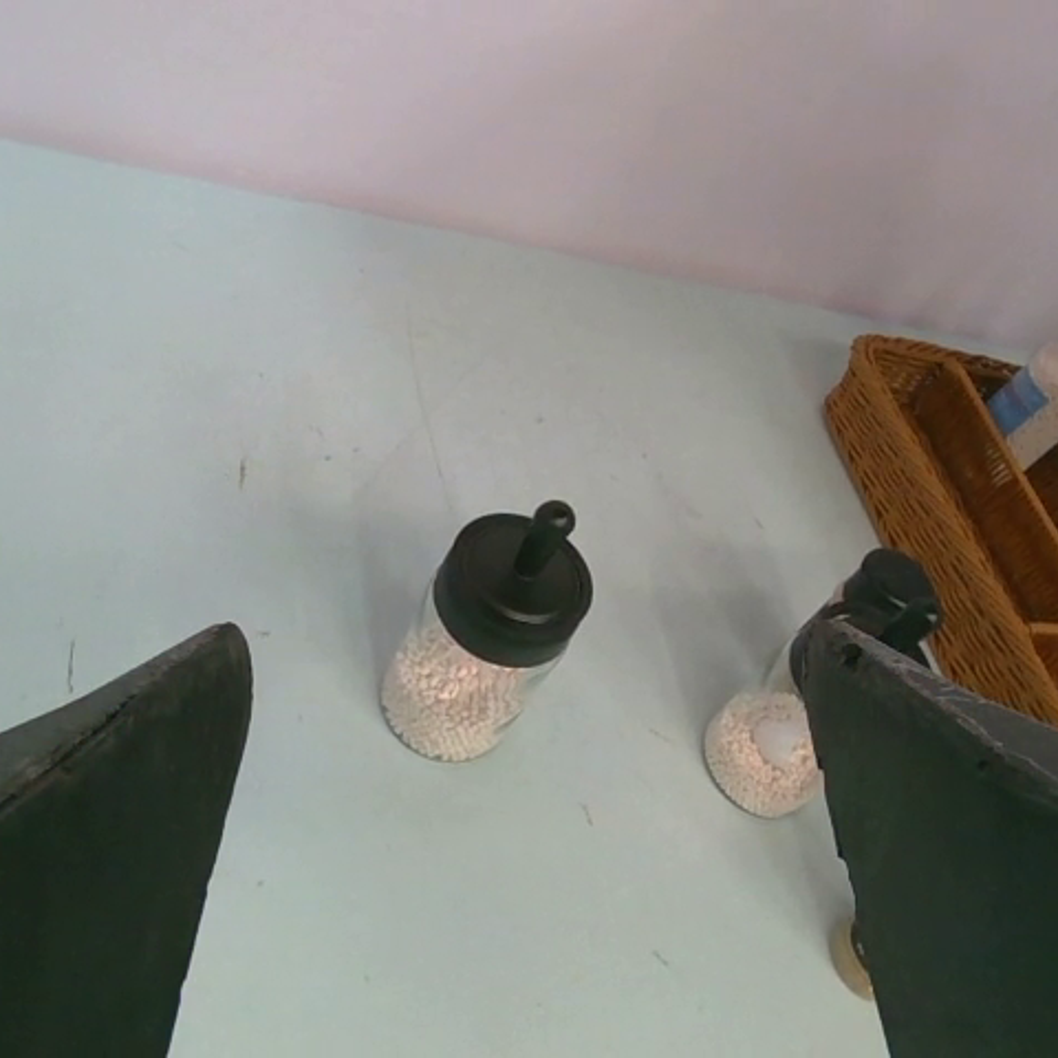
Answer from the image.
> How wide is the jar near x=508, y=594 from the gripper's point of view, in m? Reply in plain English.
In reality, the jar near x=508, y=594 is 0.059 metres wide.
> What's the camera's distance to the jar near x=508, y=594, in m? Reply in plain English.
The jar near x=508, y=594 is at a depth of 0.368 metres.
